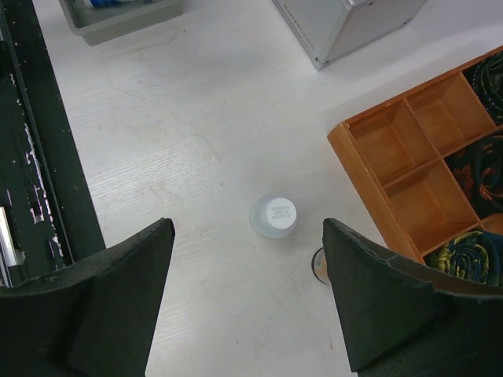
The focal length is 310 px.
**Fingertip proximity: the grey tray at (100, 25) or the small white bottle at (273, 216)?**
small white bottle

